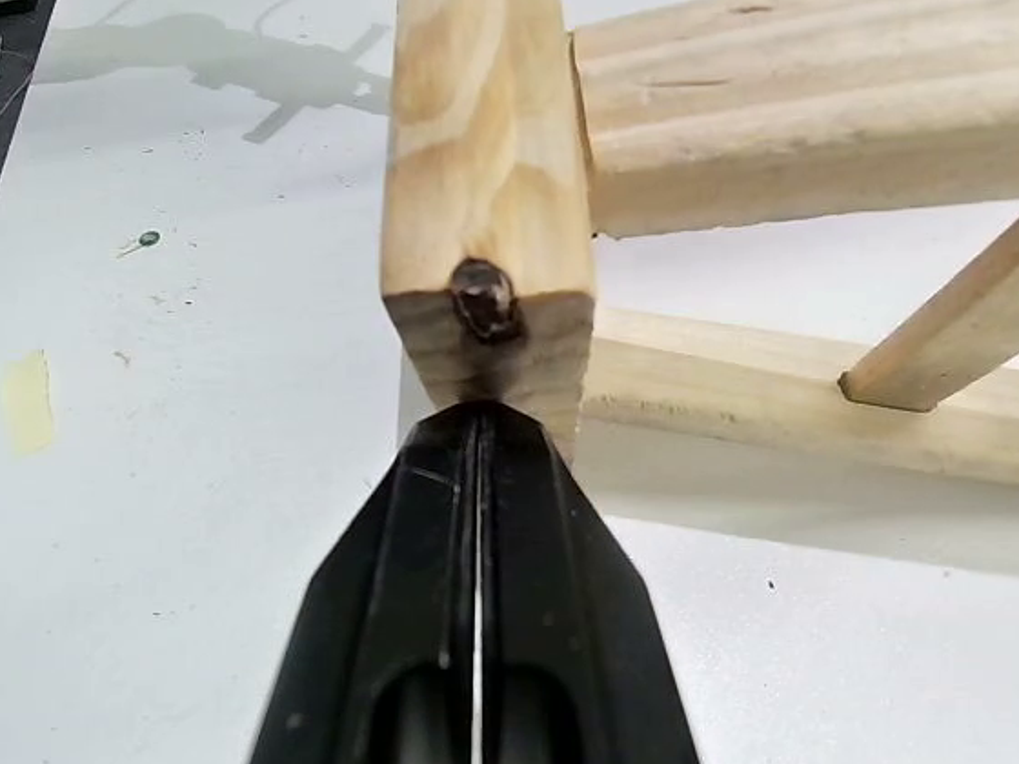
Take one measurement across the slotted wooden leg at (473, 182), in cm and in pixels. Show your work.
Actual size ≈ 2.9 cm
Edges: (386, 182), (585, 182)
Size in the image = 585 − 386 = 199 px
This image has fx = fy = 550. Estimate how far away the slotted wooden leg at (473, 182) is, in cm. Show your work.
Distance from the camera = focal length × actual size / size in the image = 550 × 2.9 / 199 = 8.0 cm
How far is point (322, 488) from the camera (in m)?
0.196
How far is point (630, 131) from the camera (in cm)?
8.9
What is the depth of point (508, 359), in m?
0.087
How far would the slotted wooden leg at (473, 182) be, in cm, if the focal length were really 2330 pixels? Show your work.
Distance from the camera = focal length × actual size / size in the image = 2330 × 2.9 / 199 = 34.0 cm
